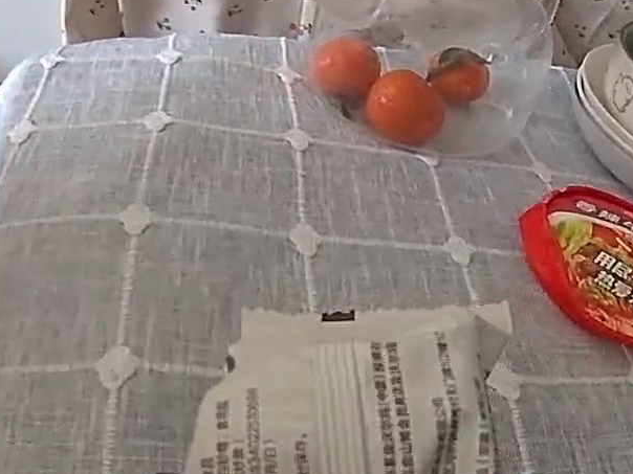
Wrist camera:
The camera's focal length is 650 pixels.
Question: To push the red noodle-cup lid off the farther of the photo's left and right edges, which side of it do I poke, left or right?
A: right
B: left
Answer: A

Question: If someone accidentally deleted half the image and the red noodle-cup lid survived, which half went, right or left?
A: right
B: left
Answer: B

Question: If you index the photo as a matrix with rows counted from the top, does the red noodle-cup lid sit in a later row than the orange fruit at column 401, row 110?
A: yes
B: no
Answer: A

